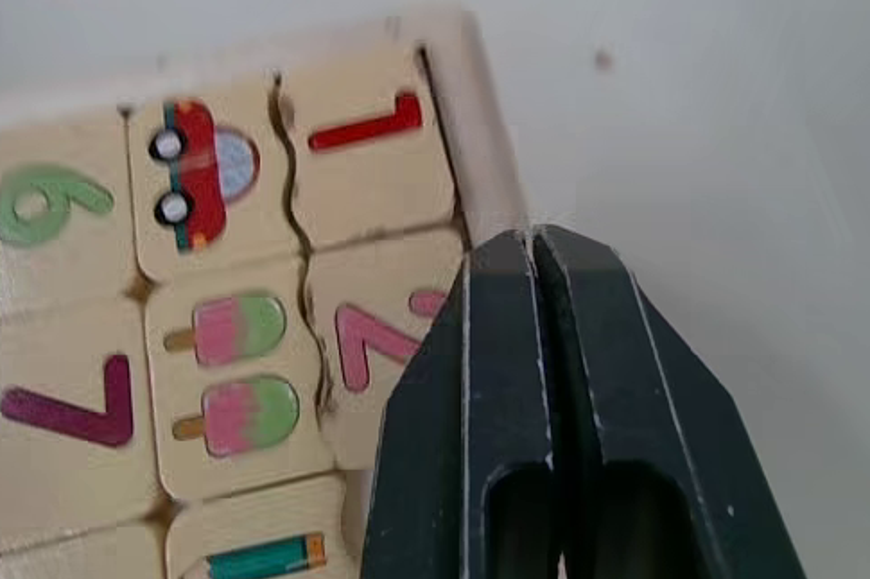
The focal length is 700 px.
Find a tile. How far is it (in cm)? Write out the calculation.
Pixel: (60, 389)
Endpoints: (45, 314), (71, 535)
Apparent size = sqrt((71 - 45)**2 + (535 - 314)**2) = 223 px
Actual size ~ 3.6 cm
Depth = focal length * actual size / apparent size = 700 * 3.6 / 223 = 11.3 cm
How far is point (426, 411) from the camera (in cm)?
6.5
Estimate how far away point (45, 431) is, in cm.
11.1
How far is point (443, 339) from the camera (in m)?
0.073
